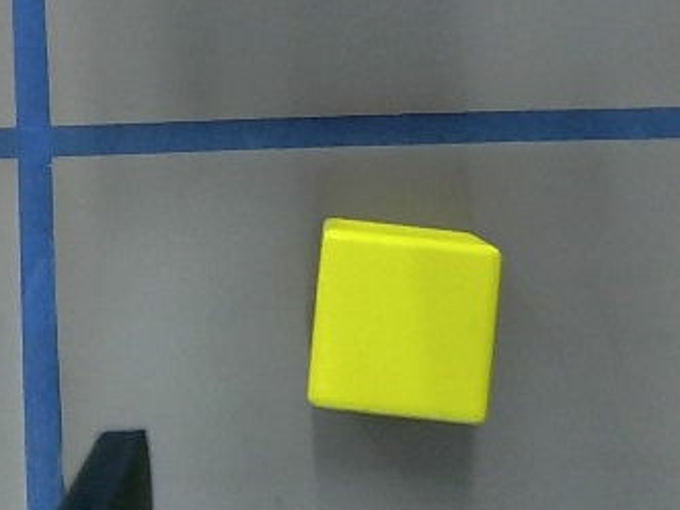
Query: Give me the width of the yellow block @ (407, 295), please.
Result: 0.052m.
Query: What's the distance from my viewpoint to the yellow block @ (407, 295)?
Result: 0.276m.
